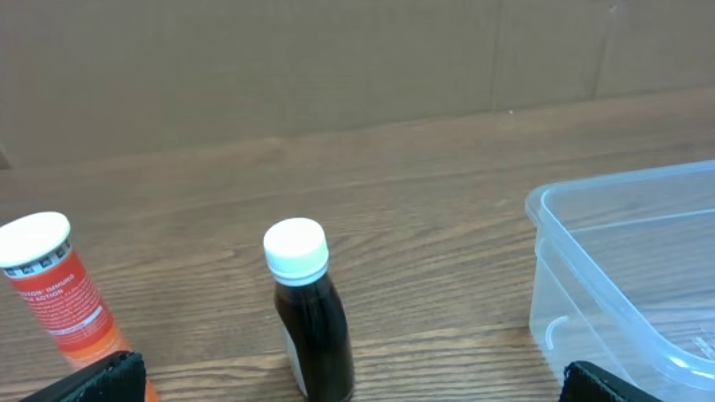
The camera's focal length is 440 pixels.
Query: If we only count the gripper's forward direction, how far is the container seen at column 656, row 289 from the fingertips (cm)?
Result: 17.1 centimetres
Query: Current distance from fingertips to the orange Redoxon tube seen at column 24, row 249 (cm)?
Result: 16.2 centimetres
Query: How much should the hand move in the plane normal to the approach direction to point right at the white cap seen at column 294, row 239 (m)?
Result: left by 0.026 metres; down by 0.025 metres
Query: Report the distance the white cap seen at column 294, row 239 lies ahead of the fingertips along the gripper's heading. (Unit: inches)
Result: 4.3 inches
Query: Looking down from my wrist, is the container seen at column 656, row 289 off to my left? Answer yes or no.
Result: no
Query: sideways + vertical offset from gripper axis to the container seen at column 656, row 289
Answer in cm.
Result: right by 20.4 centimetres; down by 9.5 centimetres
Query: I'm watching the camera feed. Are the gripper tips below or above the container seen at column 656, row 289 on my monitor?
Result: below
